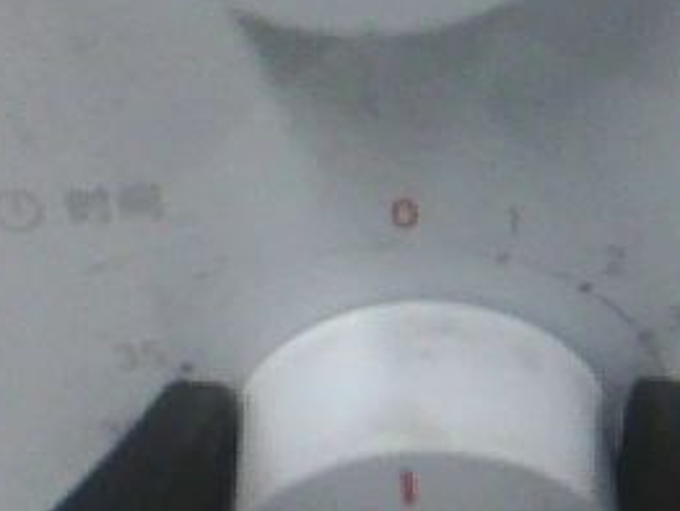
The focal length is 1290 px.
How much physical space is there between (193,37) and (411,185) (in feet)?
0.072

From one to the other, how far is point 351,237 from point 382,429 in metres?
0.017

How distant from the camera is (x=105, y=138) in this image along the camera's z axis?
0.106 meters

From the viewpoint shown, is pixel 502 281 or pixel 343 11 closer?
pixel 343 11

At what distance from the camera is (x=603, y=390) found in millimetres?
120

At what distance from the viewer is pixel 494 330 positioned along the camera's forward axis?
11.4 cm

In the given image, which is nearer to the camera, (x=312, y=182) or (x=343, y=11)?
(x=343, y=11)

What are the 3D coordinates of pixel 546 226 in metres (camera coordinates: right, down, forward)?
(0.018, -0.002, 0.110)

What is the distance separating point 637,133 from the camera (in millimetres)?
104

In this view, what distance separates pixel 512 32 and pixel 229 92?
23mm

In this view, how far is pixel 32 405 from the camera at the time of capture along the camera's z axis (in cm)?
12.4

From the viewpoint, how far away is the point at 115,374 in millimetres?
121

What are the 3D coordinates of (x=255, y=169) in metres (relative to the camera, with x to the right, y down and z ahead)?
(-0.007, -0.007, 0.107)

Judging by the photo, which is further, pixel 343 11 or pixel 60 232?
pixel 60 232

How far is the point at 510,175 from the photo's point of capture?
10.7 centimetres

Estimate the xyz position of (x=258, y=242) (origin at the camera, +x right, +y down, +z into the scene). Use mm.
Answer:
(-7, -1, 112)

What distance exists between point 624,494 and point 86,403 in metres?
0.049

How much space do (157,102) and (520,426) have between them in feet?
0.129

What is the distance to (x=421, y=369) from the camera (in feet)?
0.358

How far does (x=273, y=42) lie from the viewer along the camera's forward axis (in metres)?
0.100

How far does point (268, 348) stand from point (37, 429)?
0.024m
